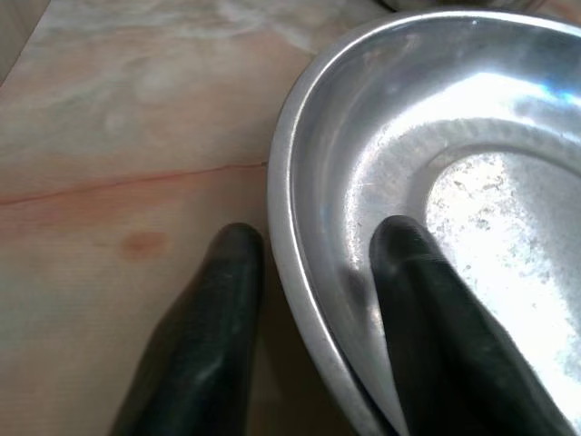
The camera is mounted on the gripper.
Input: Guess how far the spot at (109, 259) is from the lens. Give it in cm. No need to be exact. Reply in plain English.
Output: In camera coordinates, the spot at (109, 259) has a depth of 11 centimetres.
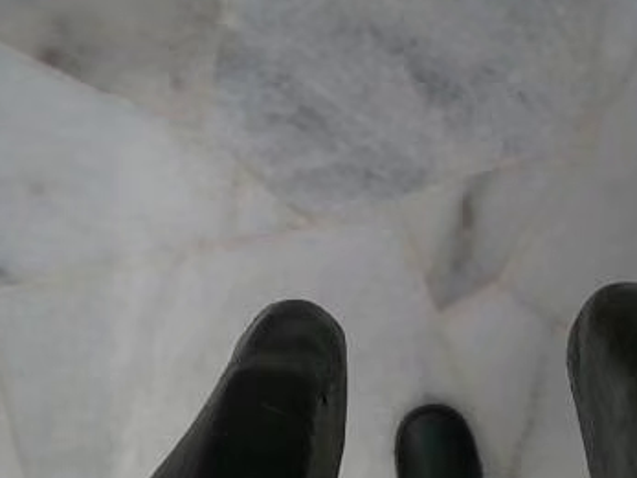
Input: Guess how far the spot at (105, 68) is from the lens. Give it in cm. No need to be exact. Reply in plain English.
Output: In camera coordinates, the spot at (105, 68) has a depth of 65 centimetres.
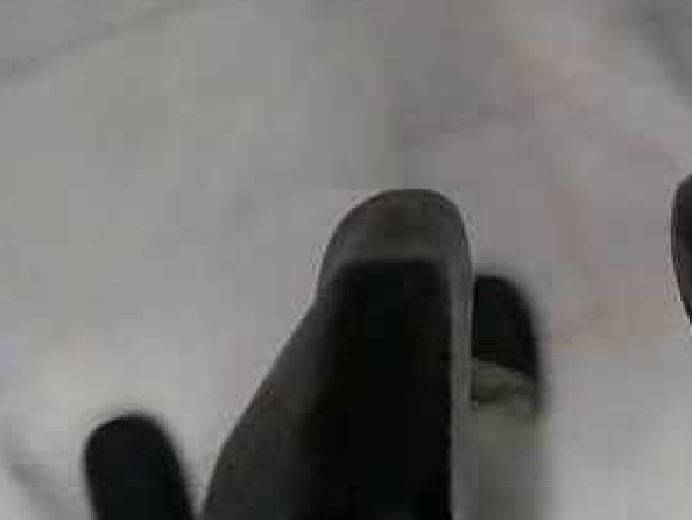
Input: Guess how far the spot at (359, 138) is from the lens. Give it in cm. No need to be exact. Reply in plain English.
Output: In camera coordinates, the spot at (359, 138) has a depth of 65 centimetres.
